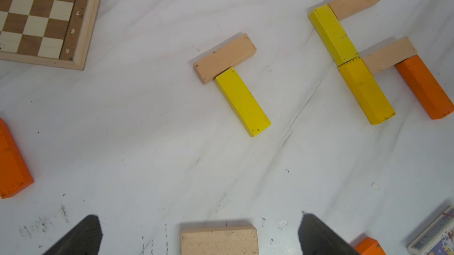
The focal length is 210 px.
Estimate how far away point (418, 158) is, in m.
0.291
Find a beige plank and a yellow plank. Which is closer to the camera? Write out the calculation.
Beige plank: at (209, 244), depth ≈ 23.7 cm
Yellow plank: at (232, 86), depth ≈ 28.1 cm
Comparison: 23.7 < 28.1
Answer: beige plank
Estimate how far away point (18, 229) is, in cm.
24.0
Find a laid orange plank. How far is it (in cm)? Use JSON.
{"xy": [8, 170], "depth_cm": 24.0}
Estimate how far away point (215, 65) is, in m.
0.286
